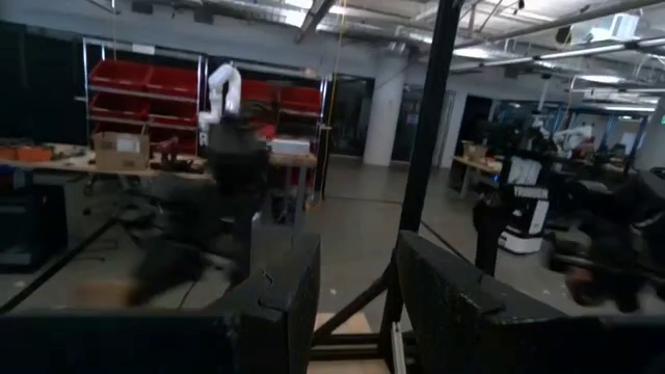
which one closer to camera, point <61, 258> or point <360, 207>? Answer: point <61, 258>
Find which of point <459, 55> and point <640, 117> lies farther from the camera. Answer: point <459, 55>
Is point <568, 147> more remote from the camera than point <29, 170>? (yes/no) Answer: yes
How much distance separates the camera from point <17, 195>? No need to be exact. Spell it out. Answer: two hundred fifty-two centimetres
